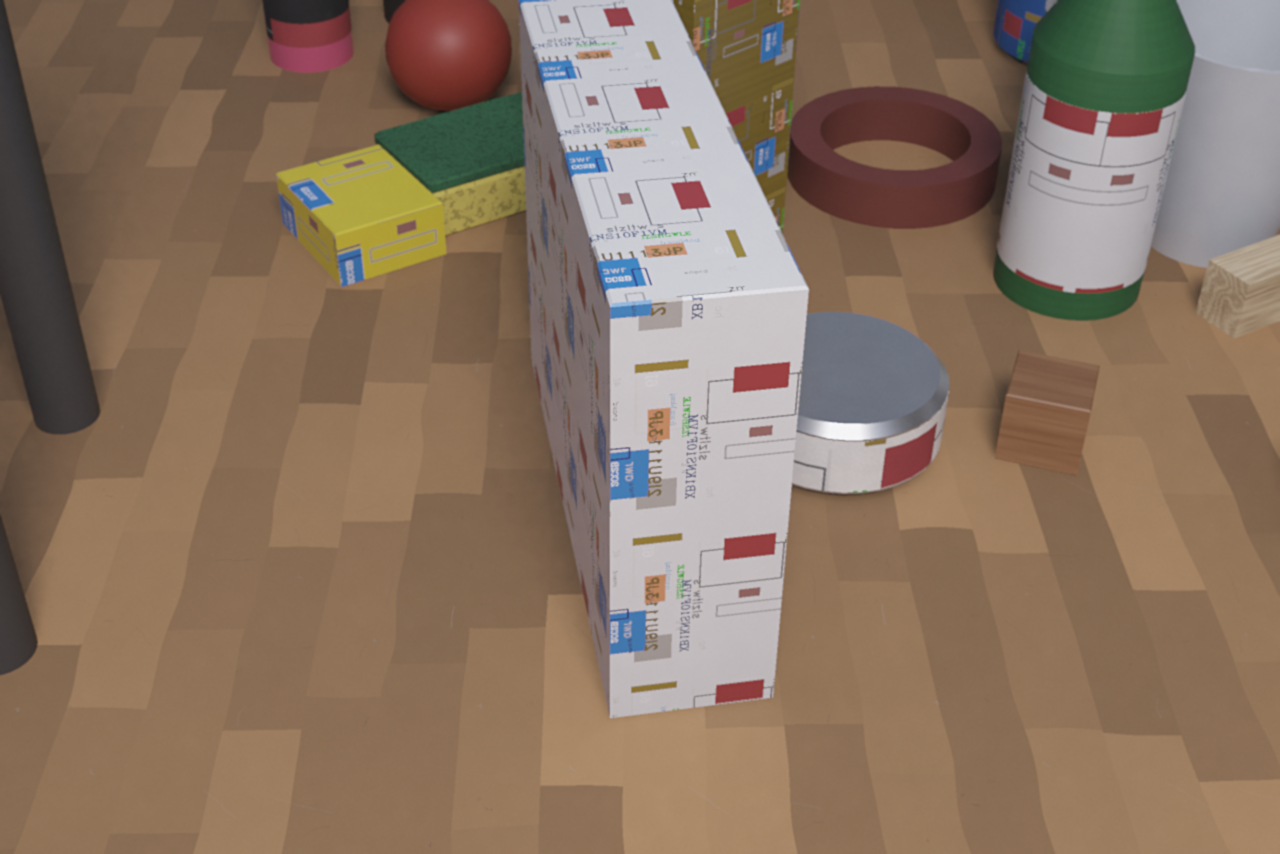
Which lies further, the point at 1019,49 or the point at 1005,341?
the point at 1019,49

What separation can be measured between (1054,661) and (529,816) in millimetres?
193

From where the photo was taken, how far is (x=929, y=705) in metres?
0.562

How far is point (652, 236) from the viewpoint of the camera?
0.482 m

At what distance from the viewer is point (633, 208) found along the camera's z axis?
0.495 meters

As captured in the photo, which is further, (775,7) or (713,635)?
(775,7)

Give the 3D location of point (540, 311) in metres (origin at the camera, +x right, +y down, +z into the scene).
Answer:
(-0.039, -0.046, 0.655)

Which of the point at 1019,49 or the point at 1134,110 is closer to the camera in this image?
the point at 1134,110

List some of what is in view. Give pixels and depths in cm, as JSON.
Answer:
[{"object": "box", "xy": [361, 215], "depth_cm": 75.8}]

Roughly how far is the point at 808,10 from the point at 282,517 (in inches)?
21.03

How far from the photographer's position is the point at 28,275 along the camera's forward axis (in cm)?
62.8

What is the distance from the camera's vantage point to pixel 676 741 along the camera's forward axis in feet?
1.799

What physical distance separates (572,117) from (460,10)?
0.352m

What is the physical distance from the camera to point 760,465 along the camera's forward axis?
499 millimetres

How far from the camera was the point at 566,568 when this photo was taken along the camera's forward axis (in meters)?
0.614

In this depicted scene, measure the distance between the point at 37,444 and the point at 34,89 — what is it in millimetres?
329

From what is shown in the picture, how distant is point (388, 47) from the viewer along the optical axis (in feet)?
2.879

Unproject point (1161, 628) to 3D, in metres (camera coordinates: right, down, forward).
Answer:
(0.187, 0.072, 0.593)
